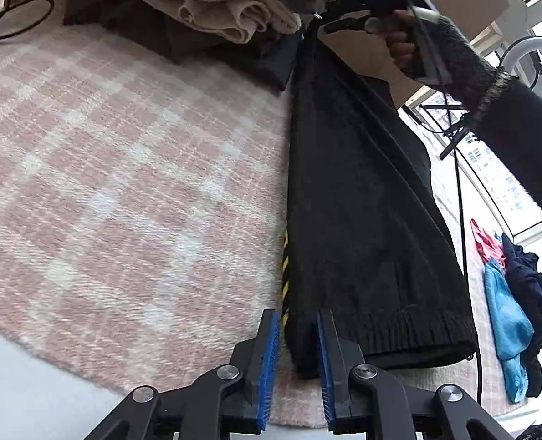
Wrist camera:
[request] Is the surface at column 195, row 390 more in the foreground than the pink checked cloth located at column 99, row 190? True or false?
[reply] True
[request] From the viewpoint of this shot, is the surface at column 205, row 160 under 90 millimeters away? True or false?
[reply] False
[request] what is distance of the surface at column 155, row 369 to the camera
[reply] 11.3 centimeters
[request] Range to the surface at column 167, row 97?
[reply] 20.5 centimeters
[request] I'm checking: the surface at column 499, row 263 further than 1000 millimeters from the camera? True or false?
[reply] False
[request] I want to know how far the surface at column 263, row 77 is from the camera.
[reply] 27.1 centimeters
